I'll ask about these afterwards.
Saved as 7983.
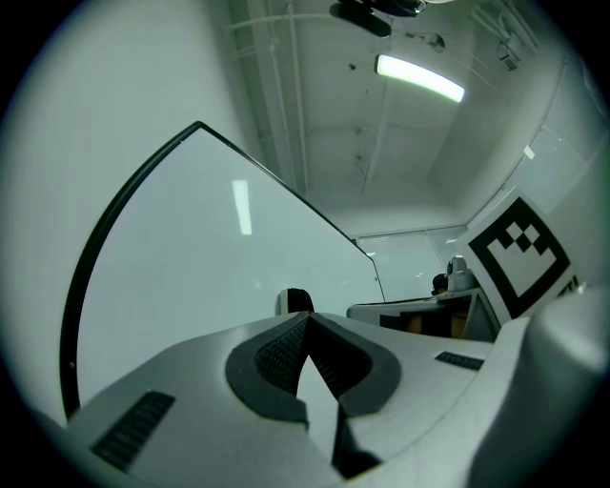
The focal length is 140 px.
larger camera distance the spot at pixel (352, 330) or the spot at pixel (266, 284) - The spot at pixel (266, 284)
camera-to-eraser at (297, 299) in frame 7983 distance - 9.4 inches
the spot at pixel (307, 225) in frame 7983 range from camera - 17.1 inches
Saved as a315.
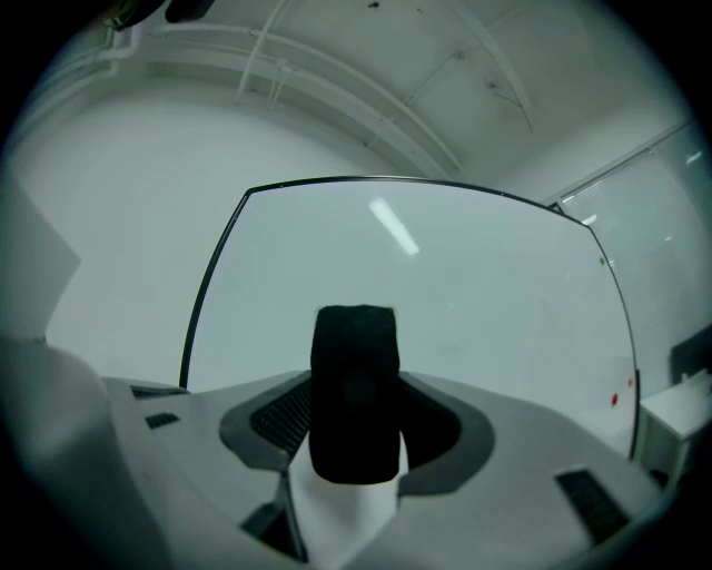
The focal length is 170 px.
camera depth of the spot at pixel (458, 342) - 7.4 inches
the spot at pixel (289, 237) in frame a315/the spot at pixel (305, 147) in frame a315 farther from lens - The spot at pixel (305, 147) in frame a315
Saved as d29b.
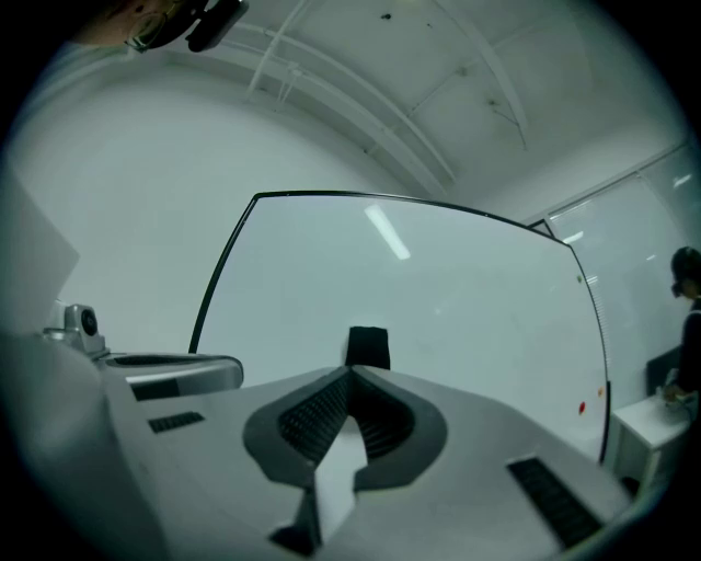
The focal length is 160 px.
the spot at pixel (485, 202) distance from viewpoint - 58.4 inches
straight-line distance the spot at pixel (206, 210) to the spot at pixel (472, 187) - 100.3 inches
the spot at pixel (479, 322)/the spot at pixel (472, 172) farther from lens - The spot at pixel (472, 172)
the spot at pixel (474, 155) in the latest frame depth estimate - 61.0 inches
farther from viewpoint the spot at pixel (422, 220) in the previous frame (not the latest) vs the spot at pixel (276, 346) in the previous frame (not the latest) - The spot at pixel (422, 220) in the previous frame (not the latest)
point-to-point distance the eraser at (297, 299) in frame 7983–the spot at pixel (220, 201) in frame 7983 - 8.6 inches
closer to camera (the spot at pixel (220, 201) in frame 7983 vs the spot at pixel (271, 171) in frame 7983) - The spot at pixel (220, 201) in frame 7983
